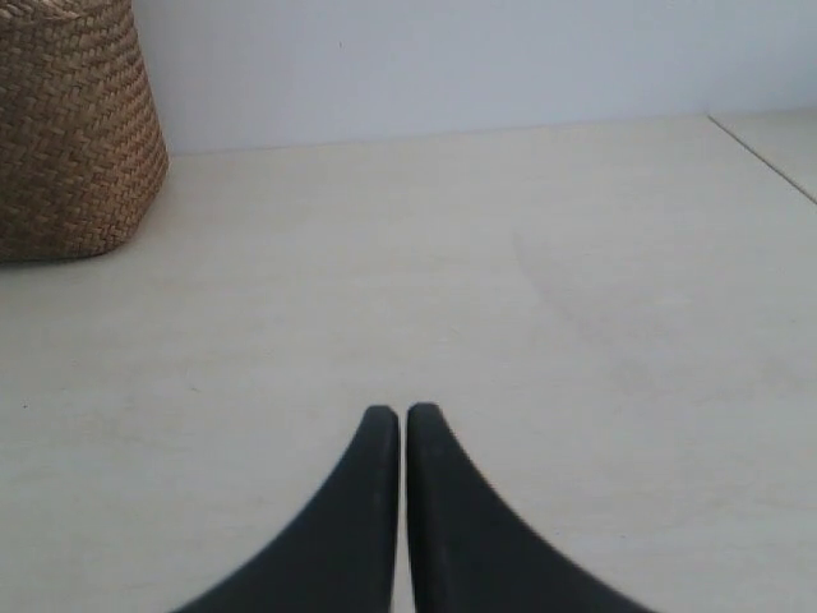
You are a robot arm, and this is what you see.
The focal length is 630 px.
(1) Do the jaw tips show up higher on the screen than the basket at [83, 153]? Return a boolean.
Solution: False.
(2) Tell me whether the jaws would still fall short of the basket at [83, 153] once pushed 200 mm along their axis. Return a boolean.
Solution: True
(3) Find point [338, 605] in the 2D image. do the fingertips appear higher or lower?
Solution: The fingertips are higher in the 2D image.
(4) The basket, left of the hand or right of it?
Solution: For the basket, it's left.
